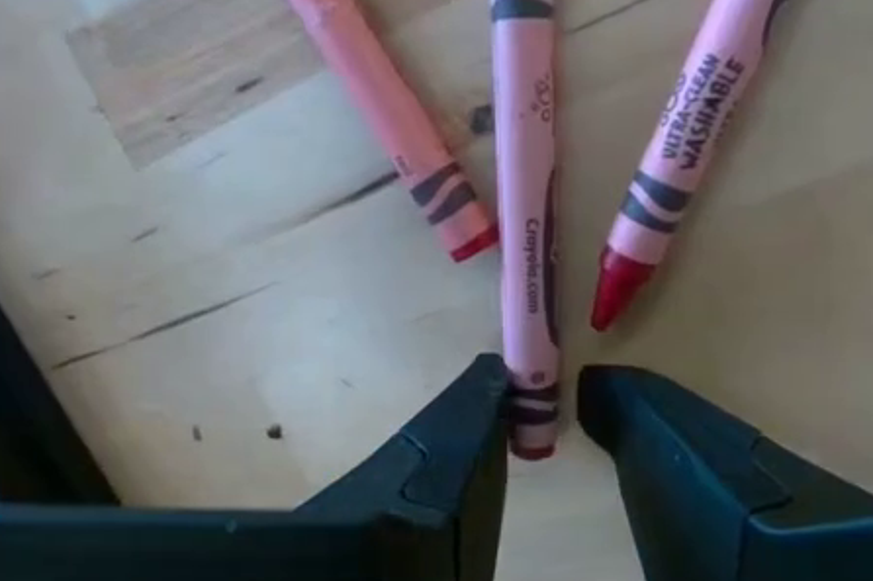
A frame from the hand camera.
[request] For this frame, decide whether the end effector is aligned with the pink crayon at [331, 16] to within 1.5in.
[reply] nope
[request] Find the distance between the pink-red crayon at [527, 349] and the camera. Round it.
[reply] roughly 4in
